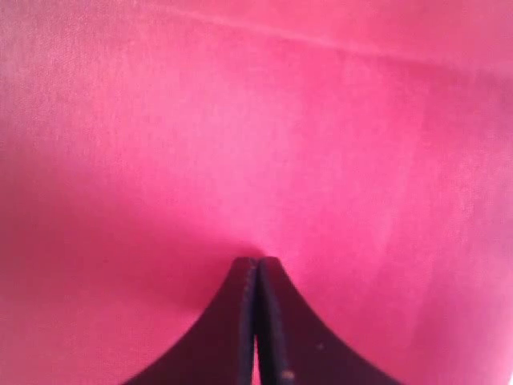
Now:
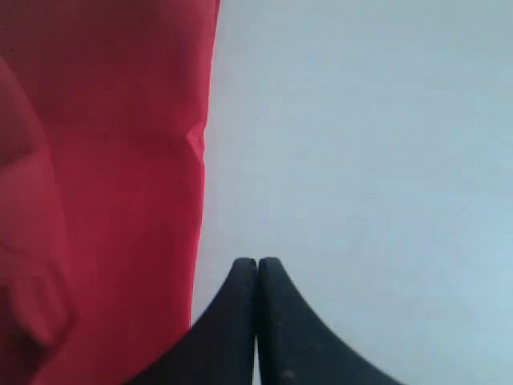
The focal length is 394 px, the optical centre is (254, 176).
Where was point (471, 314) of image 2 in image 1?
out of view
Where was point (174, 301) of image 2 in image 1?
out of view
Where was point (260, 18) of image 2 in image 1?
out of view
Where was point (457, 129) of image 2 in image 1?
out of view
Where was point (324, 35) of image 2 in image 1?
out of view
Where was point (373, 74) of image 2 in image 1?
out of view
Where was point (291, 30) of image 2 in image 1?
out of view
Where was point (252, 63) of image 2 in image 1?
out of view
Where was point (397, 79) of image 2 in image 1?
out of view
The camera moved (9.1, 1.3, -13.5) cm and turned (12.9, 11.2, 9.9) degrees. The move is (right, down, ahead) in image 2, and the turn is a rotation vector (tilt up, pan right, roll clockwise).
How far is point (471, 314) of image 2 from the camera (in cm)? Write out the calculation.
Match in image 1: out of view, so can't triangulate
Estimated depth ≈ 25.8 cm
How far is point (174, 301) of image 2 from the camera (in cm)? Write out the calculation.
Match in image 1: out of view, so can't triangulate
Estimated depth ≈ 23.6 cm
